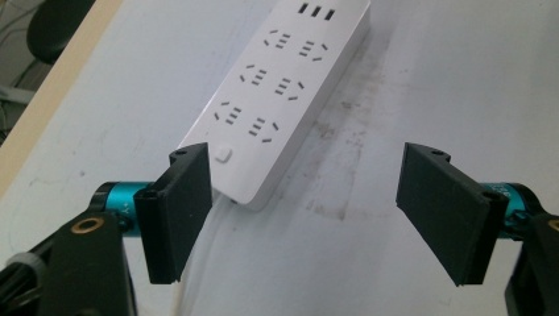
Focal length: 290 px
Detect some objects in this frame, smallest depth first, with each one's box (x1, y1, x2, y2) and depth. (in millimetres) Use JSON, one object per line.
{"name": "white power strip", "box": [181, 0, 369, 209], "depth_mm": 239}
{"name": "black chair", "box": [26, 0, 95, 65], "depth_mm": 827}

